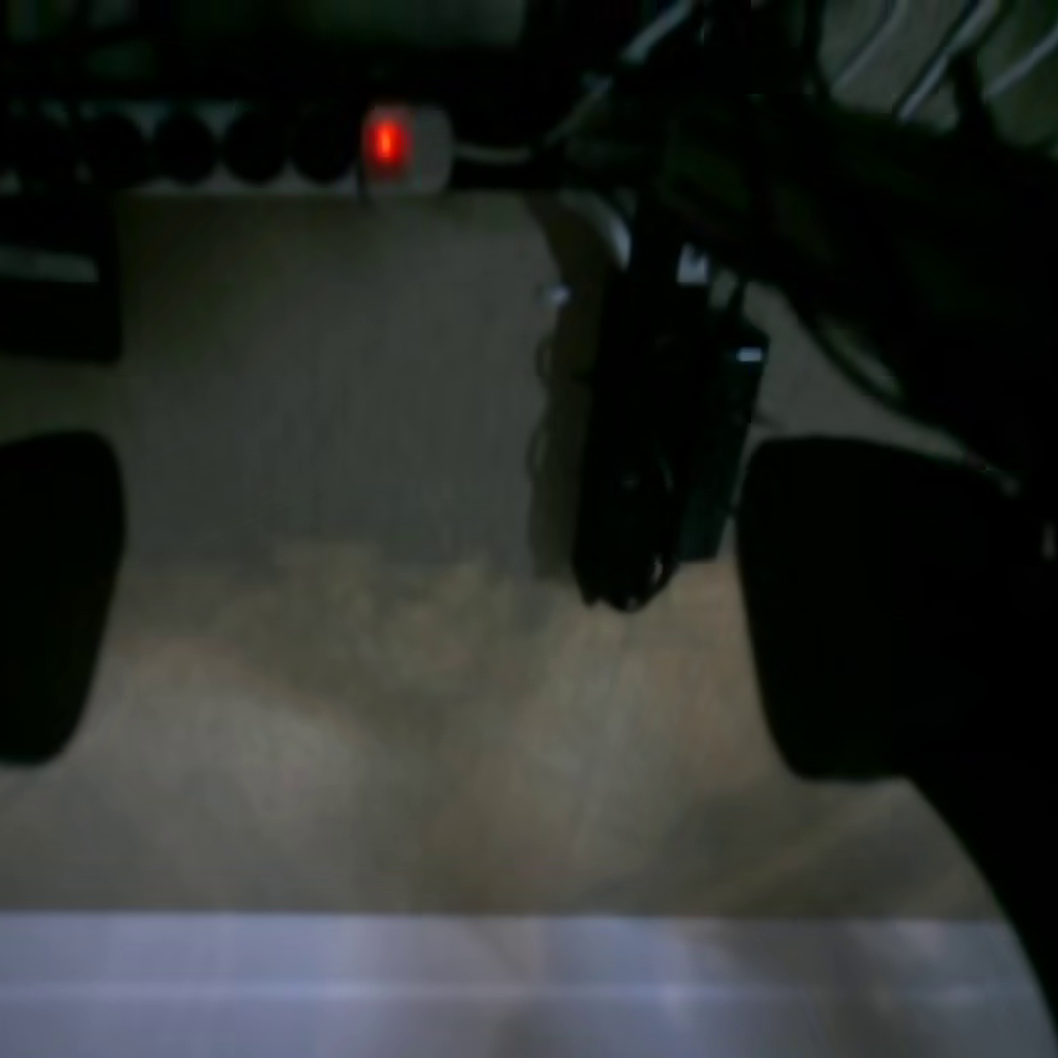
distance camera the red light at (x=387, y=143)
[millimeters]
457 mm

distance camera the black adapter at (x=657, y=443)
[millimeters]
604 mm

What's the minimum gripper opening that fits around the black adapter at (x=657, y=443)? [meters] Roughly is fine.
0.08 m

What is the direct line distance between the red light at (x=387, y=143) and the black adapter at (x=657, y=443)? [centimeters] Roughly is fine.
29 cm

